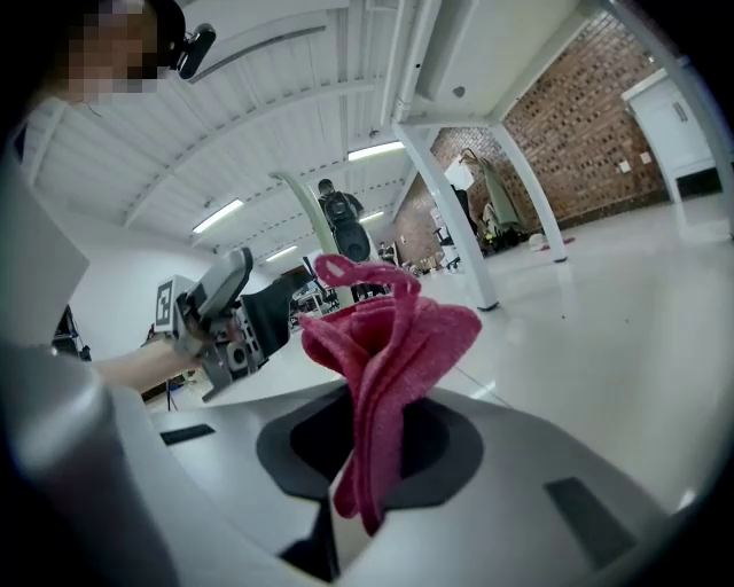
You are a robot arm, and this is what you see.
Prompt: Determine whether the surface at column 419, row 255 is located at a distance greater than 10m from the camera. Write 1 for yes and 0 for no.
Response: 0

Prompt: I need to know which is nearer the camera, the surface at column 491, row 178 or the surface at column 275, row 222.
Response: The surface at column 491, row 178.

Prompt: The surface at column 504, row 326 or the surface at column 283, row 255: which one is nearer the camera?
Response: The surface at column 504, row 326.

